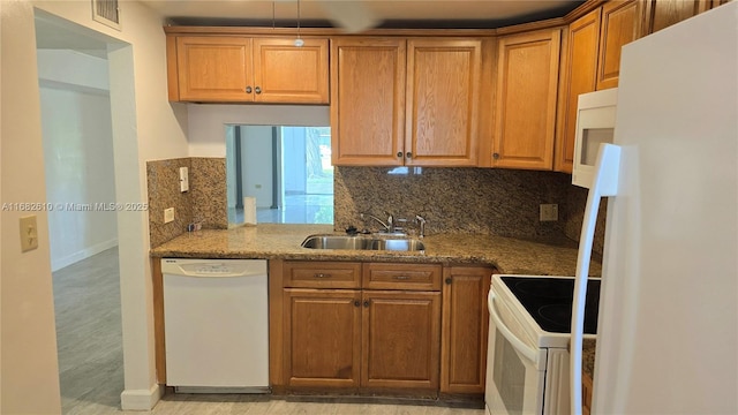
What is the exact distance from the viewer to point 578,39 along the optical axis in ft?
8.03

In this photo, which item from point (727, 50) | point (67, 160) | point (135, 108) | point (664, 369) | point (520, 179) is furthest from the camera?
point (67, 160)

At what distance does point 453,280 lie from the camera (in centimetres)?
269

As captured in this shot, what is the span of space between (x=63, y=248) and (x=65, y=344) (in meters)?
2.39

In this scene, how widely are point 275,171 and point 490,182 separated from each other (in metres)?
1.62

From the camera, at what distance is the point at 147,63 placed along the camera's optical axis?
2.67 meters

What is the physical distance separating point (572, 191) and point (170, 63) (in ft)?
8.70

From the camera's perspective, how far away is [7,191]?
5.21 feet

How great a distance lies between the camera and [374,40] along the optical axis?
2873 millimetres

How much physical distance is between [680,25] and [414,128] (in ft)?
7.10

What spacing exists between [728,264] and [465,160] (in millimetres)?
2299

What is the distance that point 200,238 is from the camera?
9.96 feet

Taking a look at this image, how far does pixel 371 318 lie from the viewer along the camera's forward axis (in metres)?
2.75

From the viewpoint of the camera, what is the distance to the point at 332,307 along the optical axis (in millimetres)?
2746

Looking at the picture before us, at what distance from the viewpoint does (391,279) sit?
2.72 meters

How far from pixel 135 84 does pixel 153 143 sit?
1.17 feet

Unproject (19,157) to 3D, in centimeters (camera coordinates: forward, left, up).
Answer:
(163, 120, 17)

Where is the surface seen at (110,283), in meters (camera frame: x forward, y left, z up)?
(4.97, 2.70, -0.79)

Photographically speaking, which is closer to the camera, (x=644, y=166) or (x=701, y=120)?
(x=701, y=120)

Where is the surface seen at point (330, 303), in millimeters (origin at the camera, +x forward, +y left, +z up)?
(2744, 223, -555)

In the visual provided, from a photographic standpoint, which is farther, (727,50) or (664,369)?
(664,369)

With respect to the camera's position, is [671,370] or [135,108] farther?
[135,108]

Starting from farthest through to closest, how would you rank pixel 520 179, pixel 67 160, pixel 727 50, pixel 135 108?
pixel 67 160 → pixel 520 179 → pixel 135 108 → pixel 727 50
